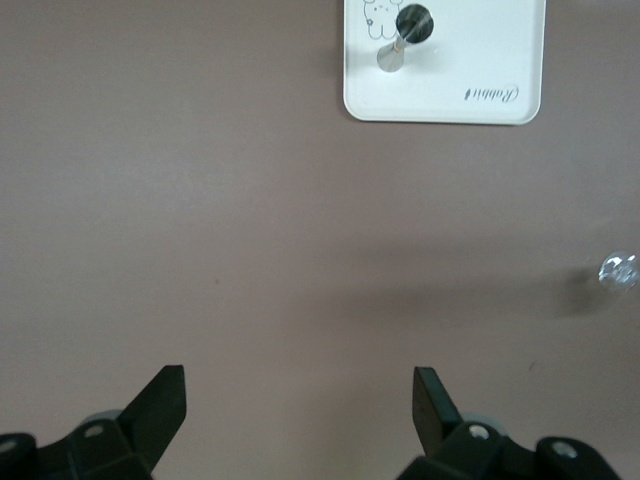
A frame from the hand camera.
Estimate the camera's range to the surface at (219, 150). ~57.6cm
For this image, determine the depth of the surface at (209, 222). ~58.5cm
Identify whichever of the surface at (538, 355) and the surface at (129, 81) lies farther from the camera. The surface at (538, 355)
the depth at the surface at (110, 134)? ~56.0cm
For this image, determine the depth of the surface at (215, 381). ~60.8cm
